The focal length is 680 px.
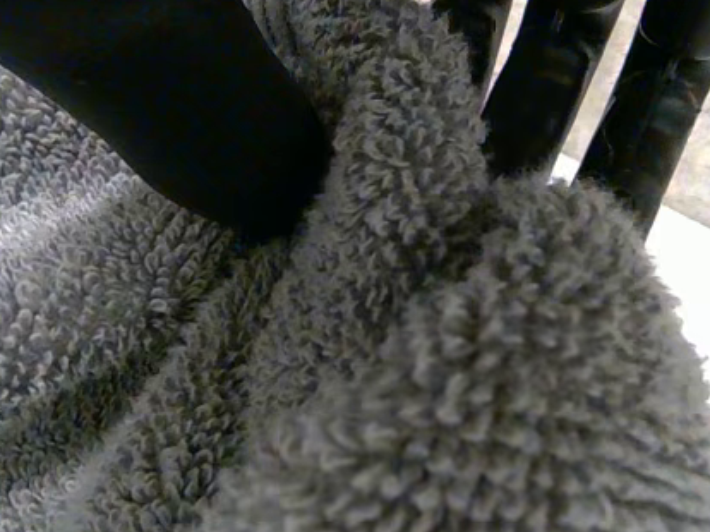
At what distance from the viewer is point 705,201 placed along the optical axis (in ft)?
1.832

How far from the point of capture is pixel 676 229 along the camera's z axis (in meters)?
0.522

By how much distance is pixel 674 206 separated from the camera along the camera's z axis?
0.573 metres

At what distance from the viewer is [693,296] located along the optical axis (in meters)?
0.431

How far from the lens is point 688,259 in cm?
47.7

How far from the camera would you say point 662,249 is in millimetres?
478

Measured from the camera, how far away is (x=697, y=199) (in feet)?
1.843
